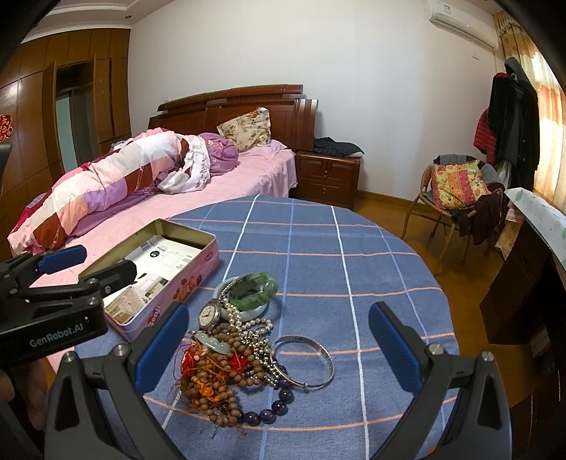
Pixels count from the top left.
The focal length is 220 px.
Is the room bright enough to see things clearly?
Yes, the room is well lit and things are easy to see.
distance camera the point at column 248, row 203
0.503m, roughly.
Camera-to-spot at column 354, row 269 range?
The depth is 0.329m.
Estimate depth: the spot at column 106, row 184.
I'd estimate 0.745m.
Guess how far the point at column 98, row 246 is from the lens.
It's 0.614m away.
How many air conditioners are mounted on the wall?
There is one air conditioner on the wall.
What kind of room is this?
It looks like a bedroom, with a bed, a nightstand and wooden wardrobes.
